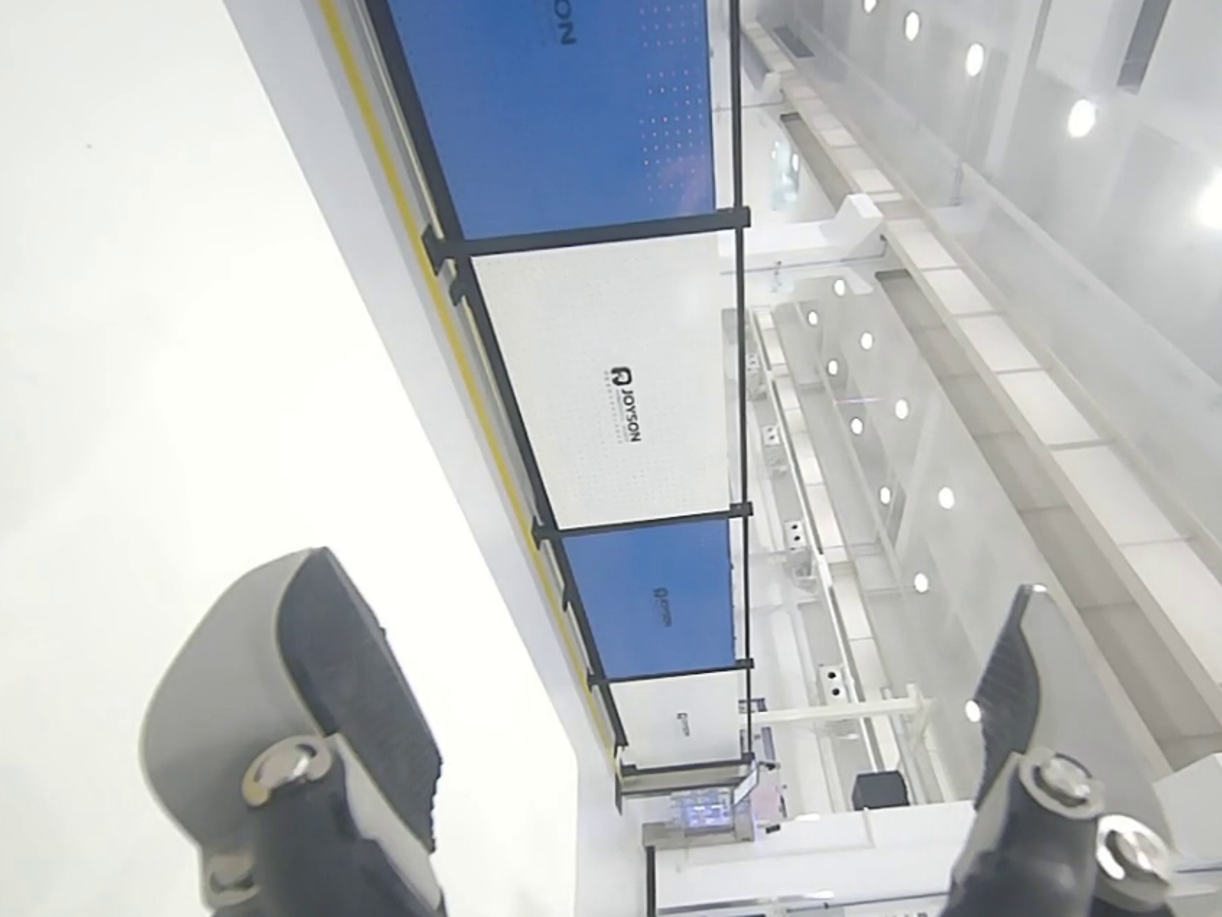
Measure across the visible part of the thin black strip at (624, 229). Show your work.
True span ≈ 96.7 cm
Opposite edges: (429, 251), (749, 216)
Span in pixels = sqrt((749 - 429)^2 + (251 - 216)^2) = 322 px
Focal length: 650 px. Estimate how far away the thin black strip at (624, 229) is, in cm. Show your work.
Depth = focal length * true span / span in pixels = 650 * 96.7 / 322 = 195.2 cm
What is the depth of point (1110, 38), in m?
3.868
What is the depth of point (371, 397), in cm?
43.9
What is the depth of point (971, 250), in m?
5.329
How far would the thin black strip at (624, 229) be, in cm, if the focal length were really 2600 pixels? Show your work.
Depth = focal length * true span / span in pixels = 2600 * 96.7 / 322 = 780.8 cm
